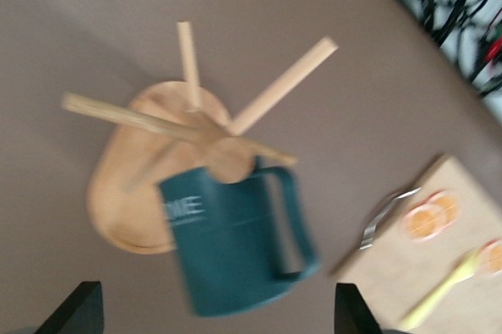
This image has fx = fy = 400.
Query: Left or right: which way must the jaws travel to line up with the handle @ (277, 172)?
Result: Right
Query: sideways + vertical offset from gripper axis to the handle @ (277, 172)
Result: Right by 3.2 centimetres; up by 4.4 centimetres
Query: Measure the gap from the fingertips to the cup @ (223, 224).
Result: 9.0 centimetres
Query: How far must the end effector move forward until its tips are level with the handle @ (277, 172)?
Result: 9.8 centimetres
